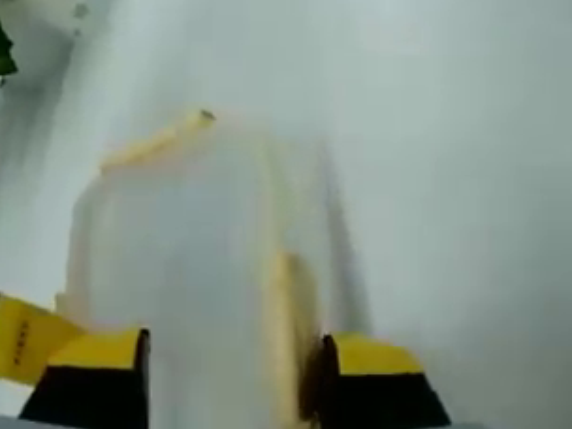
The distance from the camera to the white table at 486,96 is 0.164 meters.
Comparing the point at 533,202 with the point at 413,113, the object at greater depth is the point at 413,113.
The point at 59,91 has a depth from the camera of 0.403 meters.
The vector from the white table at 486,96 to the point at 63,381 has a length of 0.191 meters.
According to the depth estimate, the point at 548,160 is 0.143 meters from the camera.
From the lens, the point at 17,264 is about 0.340 meters away.
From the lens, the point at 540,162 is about 0.144 meters away.
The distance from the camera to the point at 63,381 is 0.072 meters.
